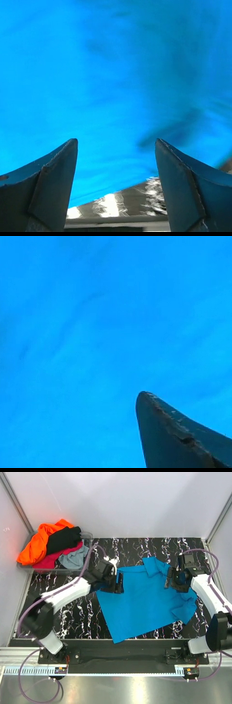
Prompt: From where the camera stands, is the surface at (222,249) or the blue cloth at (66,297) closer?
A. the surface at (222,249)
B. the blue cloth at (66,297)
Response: B. the blue cloth at (66,297)

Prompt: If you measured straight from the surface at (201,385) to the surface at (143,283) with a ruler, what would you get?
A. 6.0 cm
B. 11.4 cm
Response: B. 11.4 cm

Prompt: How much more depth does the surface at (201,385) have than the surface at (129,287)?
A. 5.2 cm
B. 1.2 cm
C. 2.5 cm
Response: A. 5.2 cm

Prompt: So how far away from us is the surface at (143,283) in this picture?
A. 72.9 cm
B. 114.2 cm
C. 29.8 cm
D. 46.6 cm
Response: C. 29.8 cm

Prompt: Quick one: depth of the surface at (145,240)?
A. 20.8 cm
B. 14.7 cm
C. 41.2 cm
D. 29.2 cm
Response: D. 29.2 cm

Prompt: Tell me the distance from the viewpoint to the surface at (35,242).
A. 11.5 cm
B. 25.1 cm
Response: B. 25.1 cm

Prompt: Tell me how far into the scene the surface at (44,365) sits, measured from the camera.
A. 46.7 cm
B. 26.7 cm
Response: B. 26.7 cm

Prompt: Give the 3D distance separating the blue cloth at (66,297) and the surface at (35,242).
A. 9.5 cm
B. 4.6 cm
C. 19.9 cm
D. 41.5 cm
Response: B. 4.6 cm

